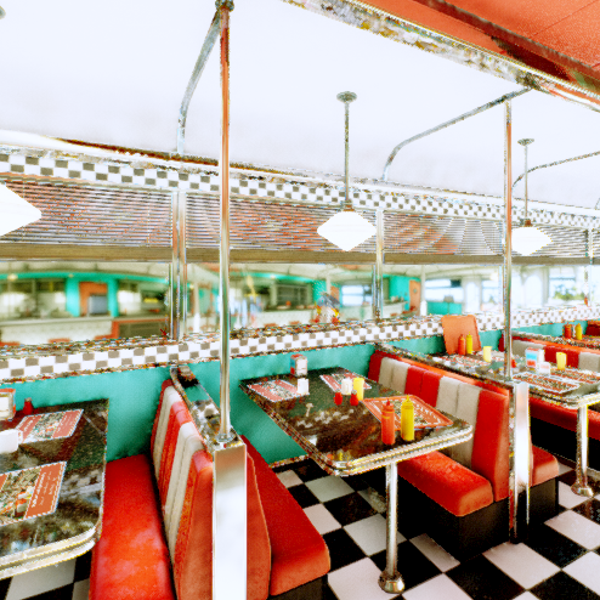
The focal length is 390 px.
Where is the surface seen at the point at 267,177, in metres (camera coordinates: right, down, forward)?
(-0.28, -1.08, 3.37)

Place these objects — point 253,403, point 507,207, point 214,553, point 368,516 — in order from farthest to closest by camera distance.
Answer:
point 253,403 → point 368,516 → point 507,207 → point 214,553

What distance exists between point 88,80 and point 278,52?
1.32 m

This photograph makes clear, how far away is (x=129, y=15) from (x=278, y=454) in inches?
135

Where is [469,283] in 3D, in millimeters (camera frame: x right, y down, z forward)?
(2114, -214, 4680)

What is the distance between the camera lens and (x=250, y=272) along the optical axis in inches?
139

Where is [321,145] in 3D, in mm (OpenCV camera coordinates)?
(201, -1429, 3459)

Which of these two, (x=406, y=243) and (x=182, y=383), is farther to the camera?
(x=406, y=243)

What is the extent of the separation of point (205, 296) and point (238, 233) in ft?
2.03

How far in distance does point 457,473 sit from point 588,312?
15.2 ft

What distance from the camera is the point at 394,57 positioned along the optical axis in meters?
2.13

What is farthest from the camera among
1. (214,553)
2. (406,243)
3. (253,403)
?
(406,243)

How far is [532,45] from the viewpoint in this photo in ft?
6.83

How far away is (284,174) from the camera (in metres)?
3.42

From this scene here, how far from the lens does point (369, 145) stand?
11.8ft

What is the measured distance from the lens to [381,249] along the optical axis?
406cm

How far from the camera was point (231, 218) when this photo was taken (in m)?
3.37

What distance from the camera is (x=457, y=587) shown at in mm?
2376

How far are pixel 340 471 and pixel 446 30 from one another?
2.25m

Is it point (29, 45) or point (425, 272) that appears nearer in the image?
point (29, 45)

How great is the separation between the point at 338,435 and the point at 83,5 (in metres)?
2.55

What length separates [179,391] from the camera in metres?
2.77

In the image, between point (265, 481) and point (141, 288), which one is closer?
point (265, 481)
